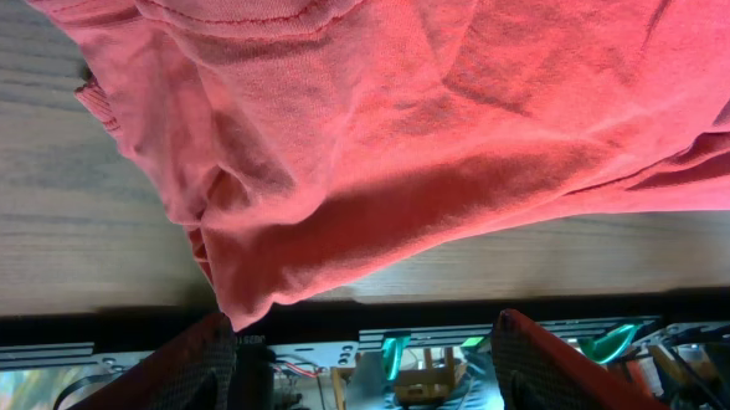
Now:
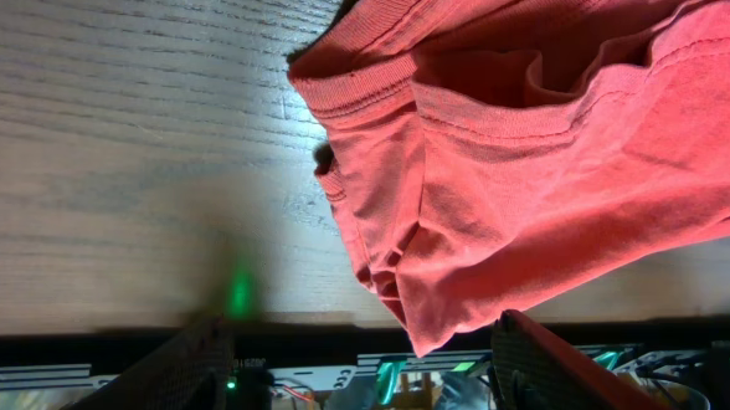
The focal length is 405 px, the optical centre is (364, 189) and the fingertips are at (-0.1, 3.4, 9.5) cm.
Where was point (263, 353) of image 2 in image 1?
[263, 331]
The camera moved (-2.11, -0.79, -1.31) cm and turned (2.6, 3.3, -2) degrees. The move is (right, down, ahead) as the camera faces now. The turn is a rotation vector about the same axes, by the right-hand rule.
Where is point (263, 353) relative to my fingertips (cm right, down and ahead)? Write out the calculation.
In image 1: (263, 331)
Lens distortion: small
With the camera's turn undone = (263, 331) rotated by (-2.6, -3.3, 2) degrees = (230, 350)
Shift in x = 230 − 263 = -33 px
Pixels from centre = 230 − 364 = -134 px
Depth = (focal length × move right − pixels from centre × move ahead) / shift = (405 × (-2.11) − (-134) × (-1.31)) / (-33) = (-854.55 − 175.54) / (-33) = -1030.09 / (-33) = 31.2 cm
Right of the camera = (x − centre x) × depth / focal length = (263 − 364) × 31.2 / 405 = -7.8 cm
Down from the camera = (y − centre y) × depth / focal length = (353 − 189) × 31.2 / 405 = 12.6 cm
From the fingertips = (right, down, depth) − fingertips = (-7.8, 12.6, 31.2) − (-0.1, 3.4, 9.5) = (-7.7, 9.2, 21.7) cm
Would closing now pinch that exact spot? no
